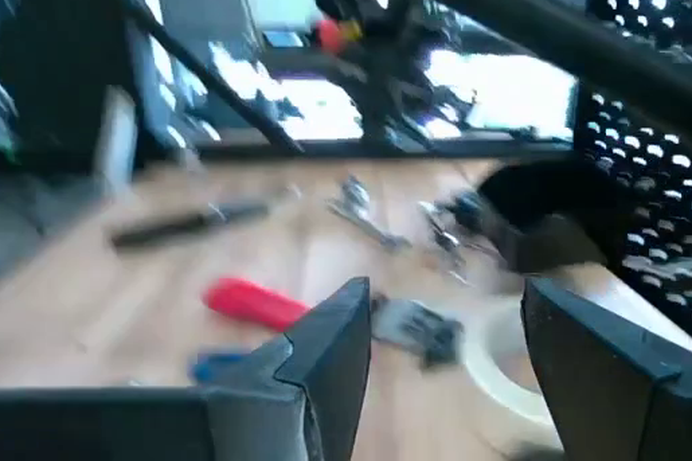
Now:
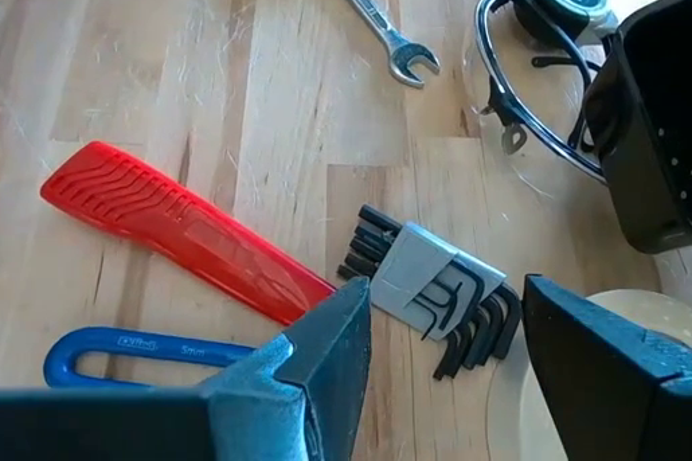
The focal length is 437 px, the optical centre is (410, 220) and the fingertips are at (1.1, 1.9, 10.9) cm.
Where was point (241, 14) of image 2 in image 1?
[304, 242]
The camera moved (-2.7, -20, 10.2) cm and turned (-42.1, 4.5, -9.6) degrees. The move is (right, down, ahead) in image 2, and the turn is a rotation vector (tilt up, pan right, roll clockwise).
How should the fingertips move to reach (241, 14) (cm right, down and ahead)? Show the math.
Match in image 1: (304, 242)
Lens distortion: small
With the camera's turn undone = (304, 242) rotated by (42.1, -4.5, 9.6) degrees = (257, -173)
Disparity in y = -173 - 14 = -187 px
Pixels from centre = -173 - 220 = -393 px
Depth = (focal length * move down - pixels from centre * move ahead) / disparity = (437 * (-20) - (-393) * 10.2) / (-187) = (-8740 - (-4008.6)) / (-187) = -4731.4 / (-187) = 25.3 cm
Right of the camera ~ -9.9 cm
Down from the camera ~ -12.1 cm
Offset = (right, down, depth) - fingertips = (-9.9, -12.1, 25.3) - (1.1, 1.9, 10.9) = (-11.0, -14.0, 14.4) cm
Is that point where the fingertips would close? no
